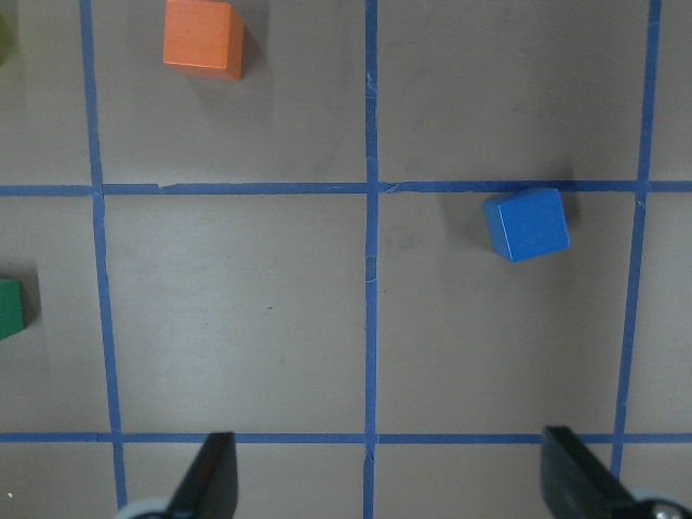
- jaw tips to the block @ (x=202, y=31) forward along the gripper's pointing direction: 24.2 cm.
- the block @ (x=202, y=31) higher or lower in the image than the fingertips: Higher.
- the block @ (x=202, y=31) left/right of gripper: Left.
